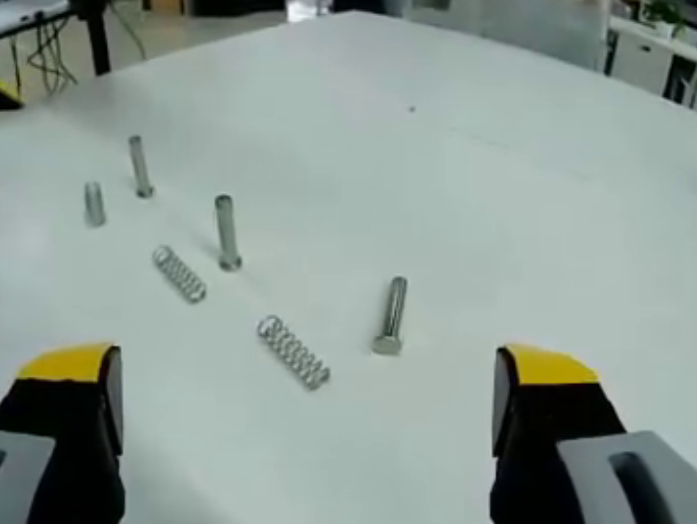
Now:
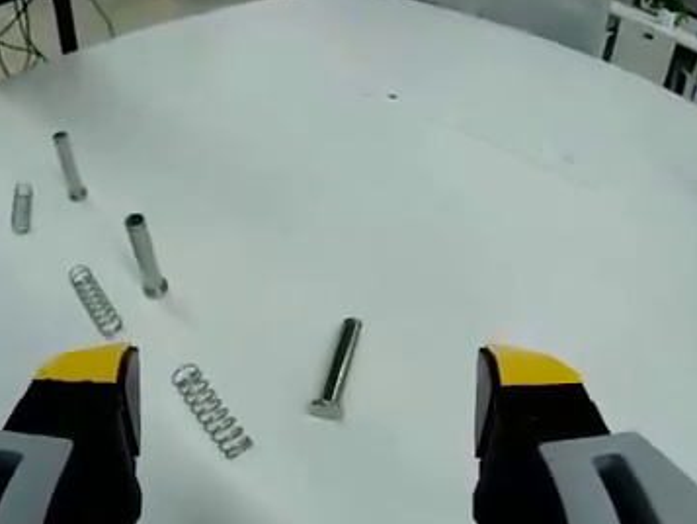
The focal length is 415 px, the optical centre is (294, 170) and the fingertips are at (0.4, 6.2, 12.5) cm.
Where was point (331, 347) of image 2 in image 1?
[384, 300]
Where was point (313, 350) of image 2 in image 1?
[369, 303]
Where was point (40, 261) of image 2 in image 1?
[118, 246]
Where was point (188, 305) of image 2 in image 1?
[261, 275]
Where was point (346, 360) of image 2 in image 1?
[398, 308]
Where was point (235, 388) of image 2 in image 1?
[310, 334]
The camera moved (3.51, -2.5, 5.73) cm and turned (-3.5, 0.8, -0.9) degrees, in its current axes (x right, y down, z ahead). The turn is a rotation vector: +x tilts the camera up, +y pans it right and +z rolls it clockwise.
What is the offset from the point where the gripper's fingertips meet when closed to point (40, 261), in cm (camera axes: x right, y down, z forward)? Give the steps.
In image 1: (118, 246)
Lens distortion: too large to triangulate
Depth by eye: about 24.9 cm
Right of the camera: about -18.0 cm
Down from the camera: about 6.4 cm
From the fingertips = (right, down, depth) - fingertips = (-18.0, 6.4, 24.9) - (0.4, 6.2, 12.5) = (-18.4, 0.2, 12.4) cm
Between the fingers? no
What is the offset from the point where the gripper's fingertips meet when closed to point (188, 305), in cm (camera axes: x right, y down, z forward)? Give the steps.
In image 1: (261, 275)
Lens distortion: too large to triangulate
Depth by eye: about 23.1 cm
Right of the camera: about -6.3 cm
Down from the camera: about 8.0 cm
From the fingertips = (right, down, depth) - fingertips = (-6.3, 8.0, 23.1) - (0.4, 6.2, 12.5) = (-6.7, 1.8, 10.6) cm
Between the fingers? no
